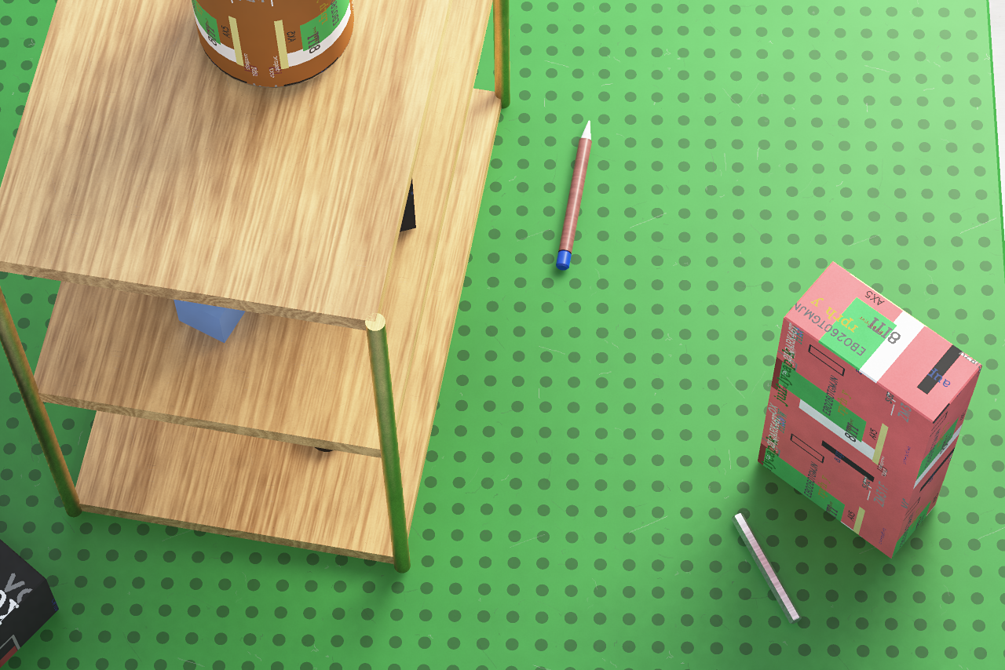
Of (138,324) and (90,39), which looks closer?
(90,39)

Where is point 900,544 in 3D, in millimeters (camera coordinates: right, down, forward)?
(216, 114, 1496)

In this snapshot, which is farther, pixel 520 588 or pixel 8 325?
pixel 520 588

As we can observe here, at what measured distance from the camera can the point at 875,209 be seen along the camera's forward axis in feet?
5.238

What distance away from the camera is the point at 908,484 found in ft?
4.638

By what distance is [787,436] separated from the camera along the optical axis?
147.2 centimetres

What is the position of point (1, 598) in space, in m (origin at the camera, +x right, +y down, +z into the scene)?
(-0.262, 0.138, 1.444)

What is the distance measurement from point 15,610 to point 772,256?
0.471 metres

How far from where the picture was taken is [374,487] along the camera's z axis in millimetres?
1510

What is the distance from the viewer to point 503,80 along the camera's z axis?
160.1cm

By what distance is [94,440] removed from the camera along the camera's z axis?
152.4 cm

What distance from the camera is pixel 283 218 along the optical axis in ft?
4.141

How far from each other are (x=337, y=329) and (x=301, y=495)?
0.483ft

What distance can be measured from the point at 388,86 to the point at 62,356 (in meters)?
0.231

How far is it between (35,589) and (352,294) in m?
0.310

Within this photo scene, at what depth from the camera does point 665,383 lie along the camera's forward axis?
154.8 centimetres

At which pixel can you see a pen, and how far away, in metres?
(574, 200), 1.592 metres

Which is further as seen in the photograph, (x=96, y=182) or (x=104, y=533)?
(x=104, y=533)
